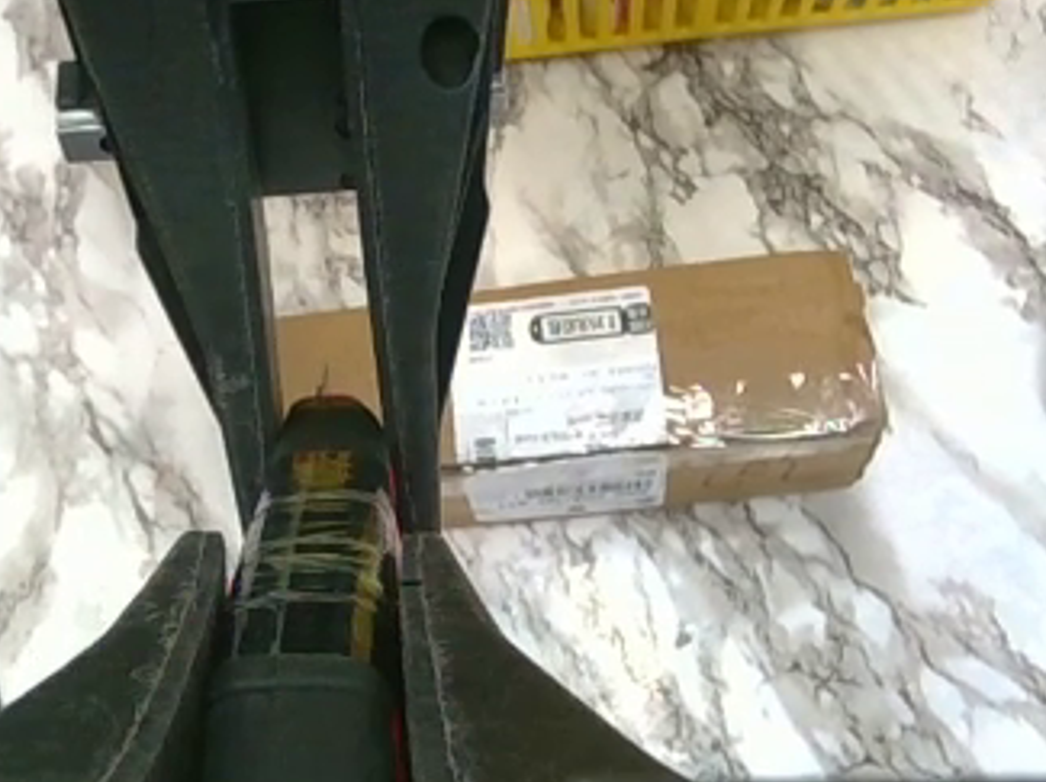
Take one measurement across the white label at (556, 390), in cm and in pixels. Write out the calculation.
Real size ~ 6.0 cm
Endpoints: (546, 300), (564, 454)
Size in the image = sqrt((564 - 546)**2 + (454 - 300)**2) = 155 px
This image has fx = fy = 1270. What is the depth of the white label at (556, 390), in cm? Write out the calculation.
Distance from the camera = focal length * real size / size in the image = 1270 * 6.0 / 155 = 49.2 cm
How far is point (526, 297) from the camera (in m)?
0.482
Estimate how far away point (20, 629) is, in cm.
54.7
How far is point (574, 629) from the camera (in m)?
0.506
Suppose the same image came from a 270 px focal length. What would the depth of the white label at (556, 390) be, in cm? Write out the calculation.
Distance from the camera = focal length * real size / size in the image = 270 * 6.0 / 155 = 10.5 cm
